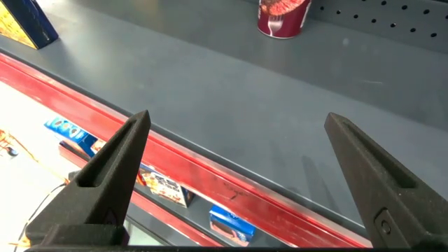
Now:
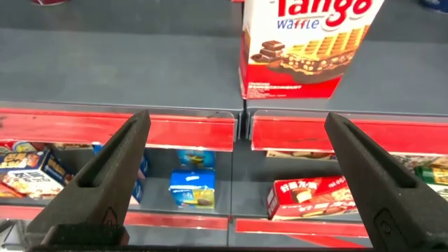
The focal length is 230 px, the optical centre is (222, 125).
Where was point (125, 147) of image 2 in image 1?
on the gripper
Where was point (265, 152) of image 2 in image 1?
hidden
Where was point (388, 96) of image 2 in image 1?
out of view
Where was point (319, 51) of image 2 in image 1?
out of view
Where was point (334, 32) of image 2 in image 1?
out of view
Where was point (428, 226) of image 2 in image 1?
on the gripper
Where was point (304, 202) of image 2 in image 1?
out of view
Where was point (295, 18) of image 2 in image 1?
out of view
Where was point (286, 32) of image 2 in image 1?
out of view
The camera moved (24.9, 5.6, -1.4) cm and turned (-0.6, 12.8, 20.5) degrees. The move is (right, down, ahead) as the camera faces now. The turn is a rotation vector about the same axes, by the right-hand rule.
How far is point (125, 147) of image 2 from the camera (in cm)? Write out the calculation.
Same point in image 1: it moves with the camera, so can't triangulate
Depth ≈ 9.2 cm
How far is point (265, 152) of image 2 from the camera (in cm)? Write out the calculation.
Same point in image 1: hidden, so can't triangulate
Depth ≈ 67.5 cm
